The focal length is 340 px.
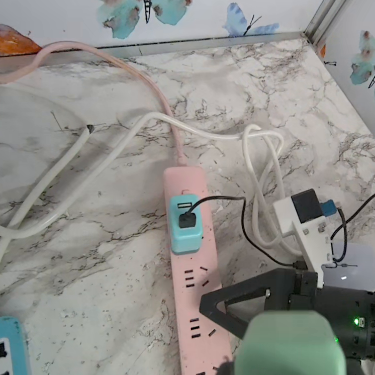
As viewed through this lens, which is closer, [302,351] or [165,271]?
[302,351]

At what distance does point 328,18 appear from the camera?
626mm

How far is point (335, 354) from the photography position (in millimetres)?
69

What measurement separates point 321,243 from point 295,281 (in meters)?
0.073

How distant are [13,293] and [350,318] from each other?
271 millimetres

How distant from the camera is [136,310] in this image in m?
0.339

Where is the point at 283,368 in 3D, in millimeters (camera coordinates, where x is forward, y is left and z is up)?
(71, -21, -37)

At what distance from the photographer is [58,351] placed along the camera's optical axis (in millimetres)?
313

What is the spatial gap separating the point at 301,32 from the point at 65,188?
0.540 metres

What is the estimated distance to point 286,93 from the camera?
21.34 inches

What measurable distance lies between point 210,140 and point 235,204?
0.090m

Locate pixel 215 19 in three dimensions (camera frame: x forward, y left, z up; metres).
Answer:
(0.534, -0.047, 0.246)

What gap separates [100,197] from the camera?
380mm

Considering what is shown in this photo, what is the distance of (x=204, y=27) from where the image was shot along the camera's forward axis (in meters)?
0.539

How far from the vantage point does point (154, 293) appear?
0.350 m

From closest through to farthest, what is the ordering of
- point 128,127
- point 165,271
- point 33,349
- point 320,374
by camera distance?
1. point 320,374
2. point 33,349
3. point 165,271
4. point 128,127

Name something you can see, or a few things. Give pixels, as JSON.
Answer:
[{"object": "wireless mouse", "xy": [356, 261]}, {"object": "mint charger", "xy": [287, 347]}]

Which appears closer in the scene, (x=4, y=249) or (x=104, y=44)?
(x=4, y=249)
